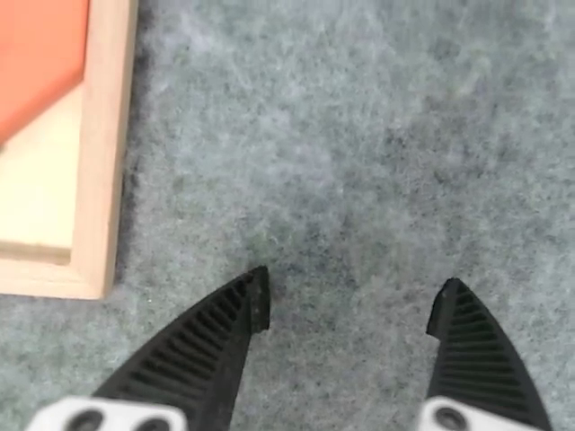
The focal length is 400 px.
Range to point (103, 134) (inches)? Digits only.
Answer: 4.2
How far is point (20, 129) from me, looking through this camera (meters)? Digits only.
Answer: 0.107
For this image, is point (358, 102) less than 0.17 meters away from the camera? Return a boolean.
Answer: true
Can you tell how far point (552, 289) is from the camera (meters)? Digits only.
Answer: 0.140
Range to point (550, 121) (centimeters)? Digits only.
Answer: 13.1
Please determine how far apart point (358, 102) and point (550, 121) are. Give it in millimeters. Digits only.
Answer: 64
